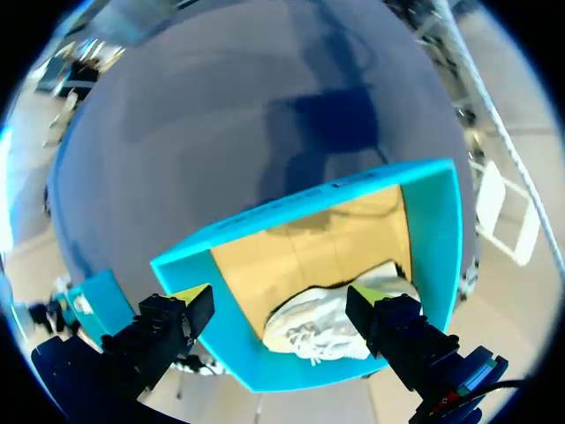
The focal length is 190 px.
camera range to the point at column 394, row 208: 280 millimetres.
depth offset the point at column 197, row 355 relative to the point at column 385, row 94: 165 millimetres.
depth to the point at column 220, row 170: 294 millimetres.
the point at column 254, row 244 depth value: 311 millimetres.
